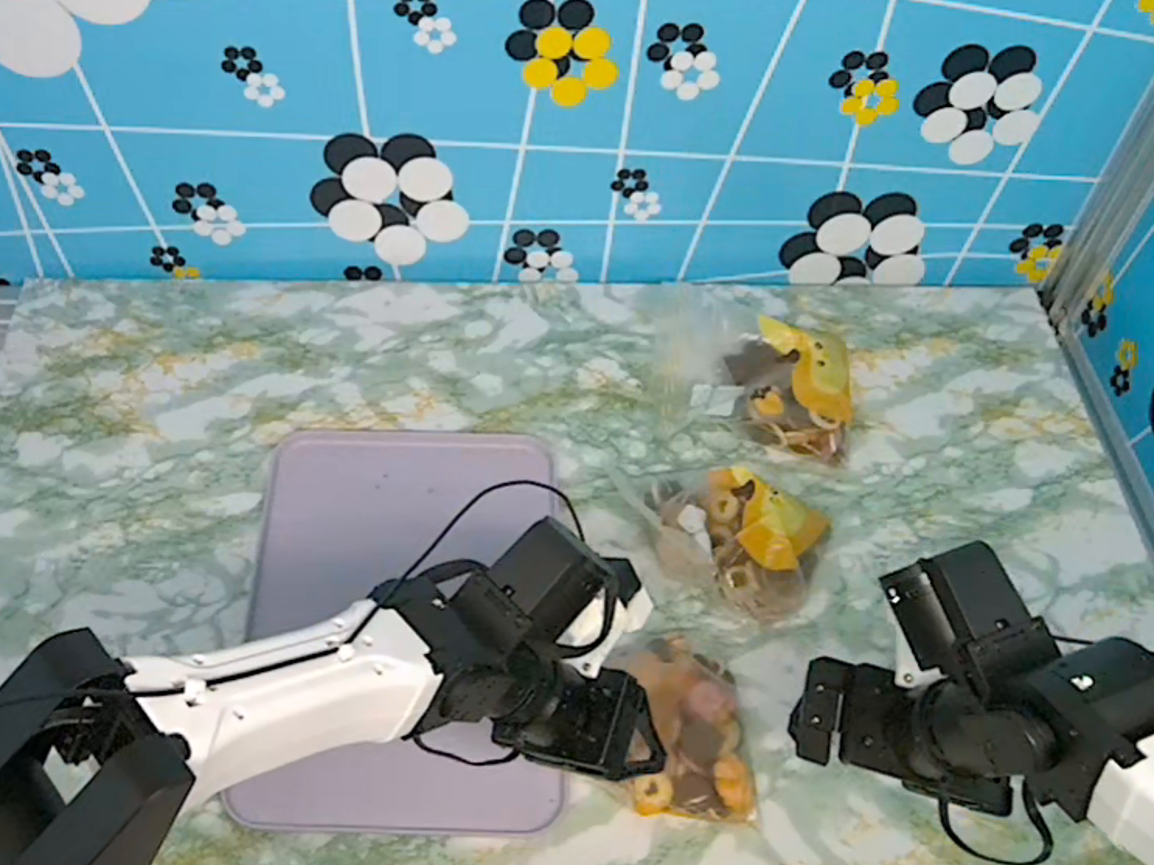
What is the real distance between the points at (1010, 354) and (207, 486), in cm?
82.0
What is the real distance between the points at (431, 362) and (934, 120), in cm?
54.5
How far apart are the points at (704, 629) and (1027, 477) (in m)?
0.37
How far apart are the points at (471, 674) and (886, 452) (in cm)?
62.5
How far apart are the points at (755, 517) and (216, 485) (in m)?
0.49
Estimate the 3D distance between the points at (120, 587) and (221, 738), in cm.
54.0
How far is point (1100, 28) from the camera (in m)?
1.03
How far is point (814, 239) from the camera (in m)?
1.22
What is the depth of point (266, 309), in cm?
122.3
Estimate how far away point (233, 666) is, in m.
0.54
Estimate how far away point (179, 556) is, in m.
1.03
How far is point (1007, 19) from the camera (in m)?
1.01
